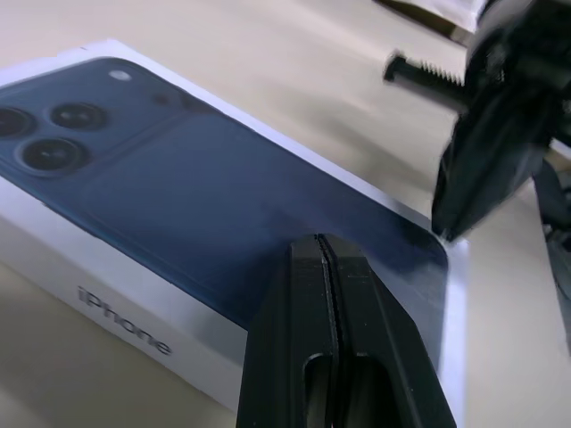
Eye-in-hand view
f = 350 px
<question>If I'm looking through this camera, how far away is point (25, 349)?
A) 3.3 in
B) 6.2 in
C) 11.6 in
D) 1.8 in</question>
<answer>A</answer>
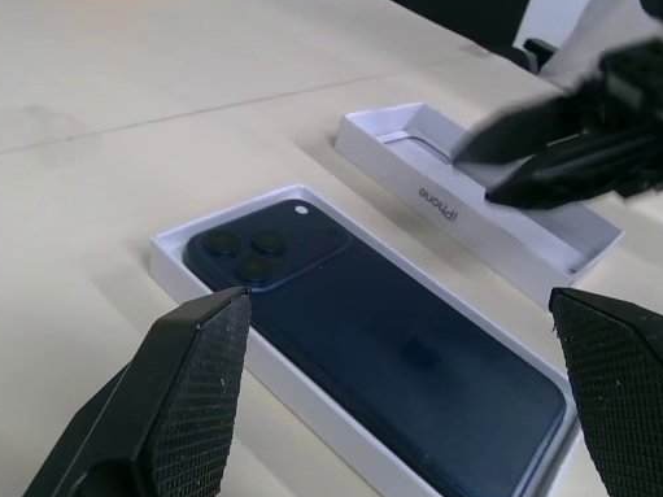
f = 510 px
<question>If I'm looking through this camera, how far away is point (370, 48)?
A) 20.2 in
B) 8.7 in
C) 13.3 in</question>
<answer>A</answer>
